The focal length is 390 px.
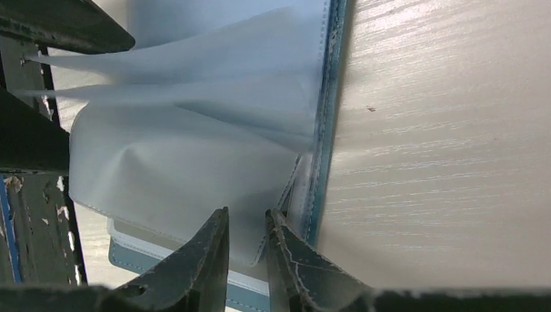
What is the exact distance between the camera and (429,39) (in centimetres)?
13.2

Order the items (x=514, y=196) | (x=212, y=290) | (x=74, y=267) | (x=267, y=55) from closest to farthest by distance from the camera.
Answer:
(x=212, y=290) < (x=514, y=196) < (x=267, y=55) < (x=74, y=267)

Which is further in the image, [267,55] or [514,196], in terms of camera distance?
[267,55]

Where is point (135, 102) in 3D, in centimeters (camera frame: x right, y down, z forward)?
(-5.9, -2.2, 16.2)

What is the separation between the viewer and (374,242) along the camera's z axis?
5.63 inches

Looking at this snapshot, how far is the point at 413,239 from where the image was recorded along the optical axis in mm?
137

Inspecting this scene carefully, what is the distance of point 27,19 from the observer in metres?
0.113

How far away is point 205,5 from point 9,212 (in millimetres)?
194

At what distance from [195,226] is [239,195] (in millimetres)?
25

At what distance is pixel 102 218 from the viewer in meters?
0.206

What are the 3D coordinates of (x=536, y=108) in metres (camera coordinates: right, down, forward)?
(0.077, -0.014, 0.120)

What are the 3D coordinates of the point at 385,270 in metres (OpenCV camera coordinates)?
(0.039, 0.041, 0.142)

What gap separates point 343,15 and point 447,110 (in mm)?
48

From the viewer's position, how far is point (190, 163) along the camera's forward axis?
0.502 ft

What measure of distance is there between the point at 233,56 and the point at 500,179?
3.96 inches

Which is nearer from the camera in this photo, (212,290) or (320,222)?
(212,290)

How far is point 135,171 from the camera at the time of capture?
15.6 centimetres

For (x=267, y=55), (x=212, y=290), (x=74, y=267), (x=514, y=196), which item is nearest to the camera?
(x=212, y=290)

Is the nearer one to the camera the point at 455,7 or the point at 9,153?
the point at 455,7

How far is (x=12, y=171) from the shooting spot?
0.499ft

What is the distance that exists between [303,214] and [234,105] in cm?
4.9

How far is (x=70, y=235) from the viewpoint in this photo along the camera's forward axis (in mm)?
218

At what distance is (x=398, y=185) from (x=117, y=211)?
4.43 inches
